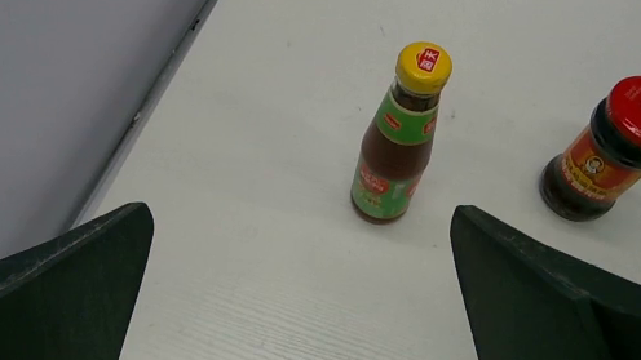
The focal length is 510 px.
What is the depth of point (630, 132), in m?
0.352
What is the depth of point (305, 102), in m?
0.513
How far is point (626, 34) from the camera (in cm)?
58.8
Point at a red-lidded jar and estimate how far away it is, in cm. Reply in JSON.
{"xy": [640, 128], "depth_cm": 35.1}
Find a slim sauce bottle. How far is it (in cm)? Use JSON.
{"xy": [396, 149], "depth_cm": 34.9}
